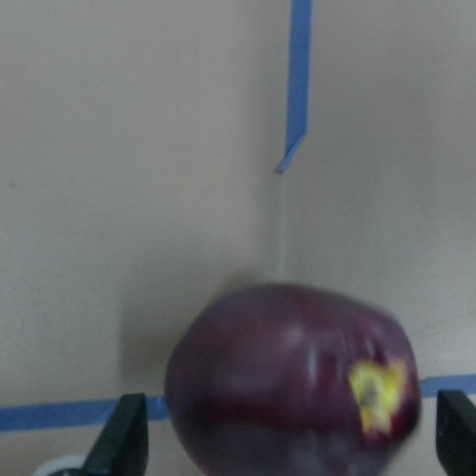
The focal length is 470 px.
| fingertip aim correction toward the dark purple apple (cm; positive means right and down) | +0.0, -1.0 |
